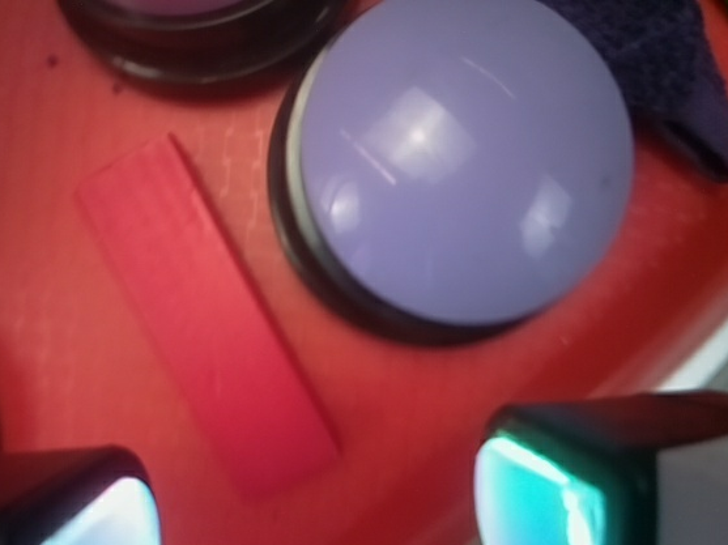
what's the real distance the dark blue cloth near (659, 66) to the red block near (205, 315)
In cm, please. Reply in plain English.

The 3D distance between the dark blue cloth near (659, 66) and the red block near (205, 315) comes to 13.1 cm.

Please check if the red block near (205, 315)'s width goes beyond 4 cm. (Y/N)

N

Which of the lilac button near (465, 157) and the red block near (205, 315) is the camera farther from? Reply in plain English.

Ranking the lilac button near (465, 157) and the red block near (205, 315) by depth, the farther comes out as the red block.

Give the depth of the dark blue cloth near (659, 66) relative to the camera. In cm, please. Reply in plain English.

From the viewpoint of this photo, the dark blue cloth near (659, 66) is 9.9 cm away.

